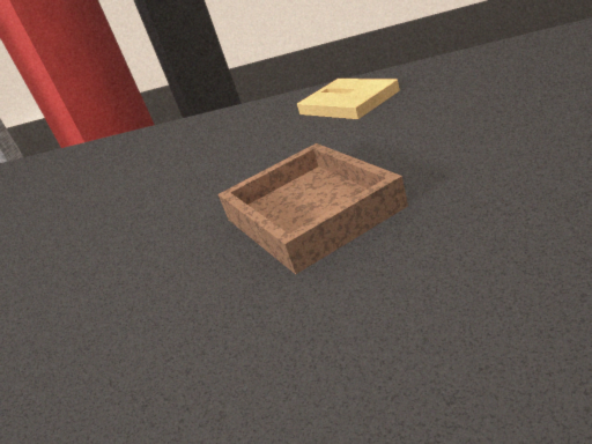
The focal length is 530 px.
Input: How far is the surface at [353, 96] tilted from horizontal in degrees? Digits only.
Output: 3
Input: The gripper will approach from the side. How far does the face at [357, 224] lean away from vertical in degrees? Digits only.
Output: 0
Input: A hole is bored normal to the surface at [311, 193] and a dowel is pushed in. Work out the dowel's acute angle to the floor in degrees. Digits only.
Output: 90
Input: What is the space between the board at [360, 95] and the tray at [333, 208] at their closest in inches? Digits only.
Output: 3.4
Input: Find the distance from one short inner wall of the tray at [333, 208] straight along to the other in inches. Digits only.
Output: 3.2
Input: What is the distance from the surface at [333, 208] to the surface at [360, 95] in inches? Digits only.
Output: 8.2
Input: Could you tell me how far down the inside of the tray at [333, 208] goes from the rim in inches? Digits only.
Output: 0.6
